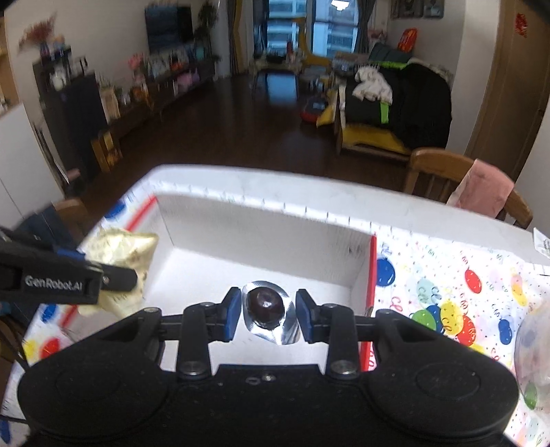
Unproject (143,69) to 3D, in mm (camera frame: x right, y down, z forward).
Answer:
(-1558, -2016, 2387)

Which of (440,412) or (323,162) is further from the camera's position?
(323,162)

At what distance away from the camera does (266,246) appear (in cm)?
32.0

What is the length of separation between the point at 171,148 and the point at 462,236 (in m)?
2.263

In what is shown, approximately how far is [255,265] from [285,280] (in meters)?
0.047

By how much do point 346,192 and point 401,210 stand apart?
0.369 ft

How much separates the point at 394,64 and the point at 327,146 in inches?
36.11

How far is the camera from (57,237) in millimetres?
443

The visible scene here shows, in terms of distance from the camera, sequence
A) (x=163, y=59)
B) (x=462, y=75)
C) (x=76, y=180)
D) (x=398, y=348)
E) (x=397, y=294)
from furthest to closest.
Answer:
(x=163, y=59) → (x=76, y=180) → (x=462, y=75) → (x=397, y=294) → (x=398, y=348)

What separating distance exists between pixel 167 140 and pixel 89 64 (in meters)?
1.268

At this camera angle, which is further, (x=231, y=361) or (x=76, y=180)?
(x=76, y=180)

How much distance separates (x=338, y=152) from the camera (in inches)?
74.75

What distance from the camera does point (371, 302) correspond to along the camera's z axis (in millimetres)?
202

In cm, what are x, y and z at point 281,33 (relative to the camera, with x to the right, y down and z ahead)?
(19.9, -357.9, 355.1)

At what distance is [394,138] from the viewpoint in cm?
164.4

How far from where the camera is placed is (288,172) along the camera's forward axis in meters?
1.790

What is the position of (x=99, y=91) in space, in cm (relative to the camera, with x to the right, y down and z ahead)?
(-161.6, -135.3, 174.4)

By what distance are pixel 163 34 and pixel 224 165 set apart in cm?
256.1

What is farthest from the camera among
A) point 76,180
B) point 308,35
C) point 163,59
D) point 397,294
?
point 308,35

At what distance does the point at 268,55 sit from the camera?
268.9cm

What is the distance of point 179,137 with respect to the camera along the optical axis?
7.445ft

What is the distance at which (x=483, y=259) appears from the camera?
13.62 inches
